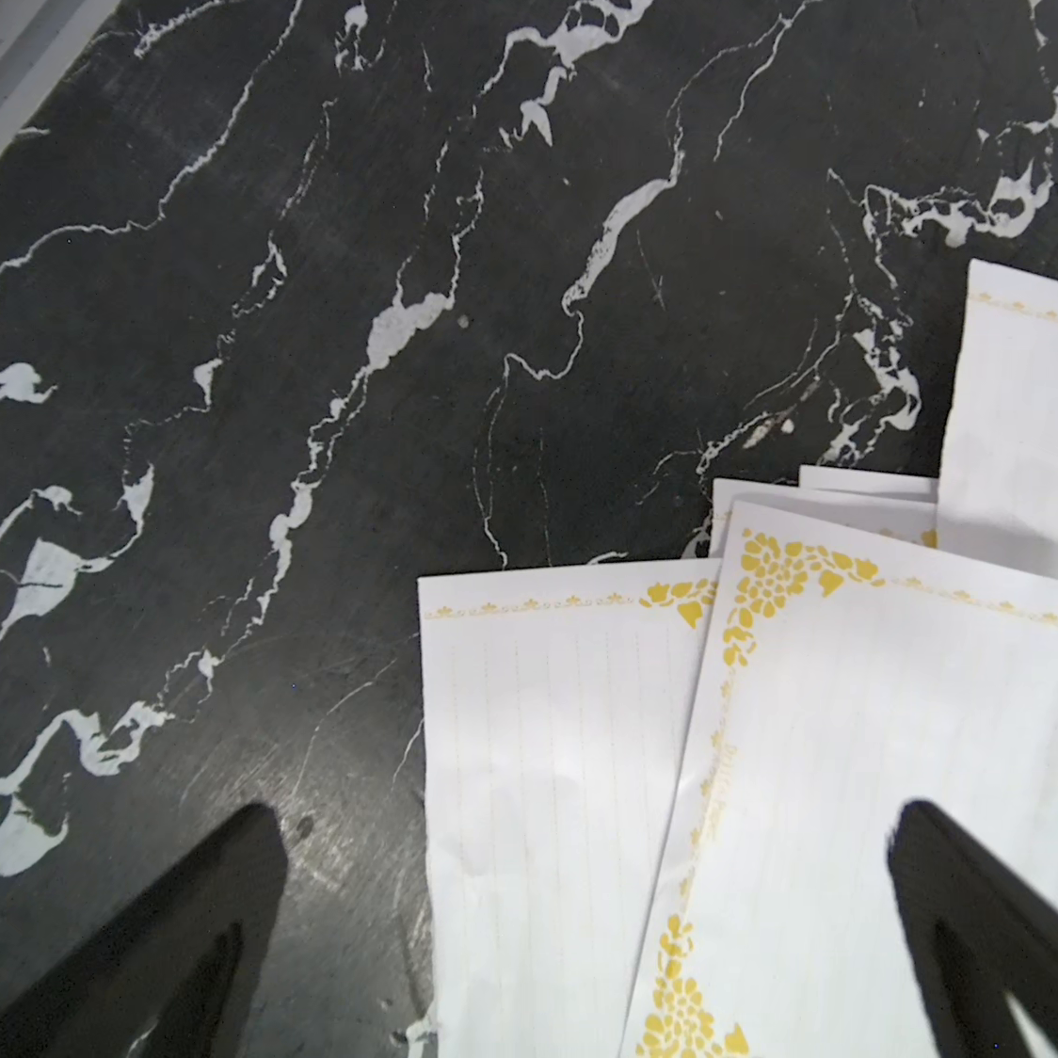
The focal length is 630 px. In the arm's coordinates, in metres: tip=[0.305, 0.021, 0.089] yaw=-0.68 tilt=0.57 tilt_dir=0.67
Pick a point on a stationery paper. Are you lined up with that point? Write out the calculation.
Stationery paper: pixel (562, 655)
Going straight down, the gripper lands at: (550, 704)
Gap right in the picture ≈ 0.004 m
Gap up in the picture ≈ 0.012 m
Picture right, in the arm's axes = (cos(yaw), sin(yaw)) = (cos(-0.68), sin(-0.68)) = (0.778, -0.629)
Picture up, in the arm's axes = (-sin(yaw), cos(yaw)) = (0.629, 0.778)
Move = gap right × picture right + gap up × picture up = 0.004 × (0.778, -0.629) + 0.012 × (0.629, 0.778) = (0.011, 0.007) m
Target = tip + move = (0.305, 0.021) + (0.011, 0.007) = (0.316, 0.028) m
Distance to move = √(0.011² + 0.007²) = 0.013 m
Lined up (within 0.02 m)? 0.013 < 0.02, so yes
